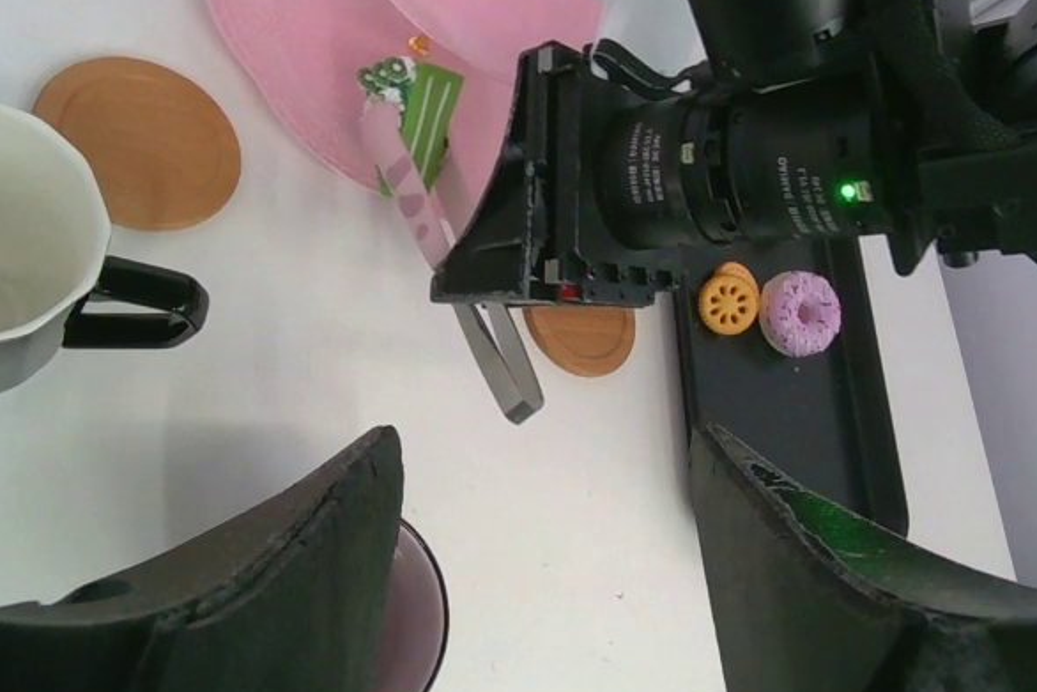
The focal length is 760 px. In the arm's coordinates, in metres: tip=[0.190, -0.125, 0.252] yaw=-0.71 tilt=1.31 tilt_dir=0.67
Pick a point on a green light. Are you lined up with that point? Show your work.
Green light: at (844, 193)
Spot straight below the gripper: (226, 556)
Offset right in the picture ≈ 0.102 m
Offset up in the picture ≈ 0.089 m
Picture right, in the arm's axes = (cos(yaw), sin(yaw)) = (cos(-0.71), sin(-0.71)) = (0.758, -0.652)
Picture up, in the arm's axes = (-sin(yaw), cos(yaw)) = (0.652, 0.758)
Move = offset right · picture right + offset up · picture up = 0.102 · (0.758, -0.652) + 0.089 · (0.652, 0.758) = (0.135, 0.001) m
New position = tip + move = (0.190, -0.125) + (0.135, 0.001) = (0.325, -0.124) m
Distance to move = √(0.135² + 0.001²) = 0.135 m
Lined up (within 0.02 m)? 0.135 ≥ 0.02, so no
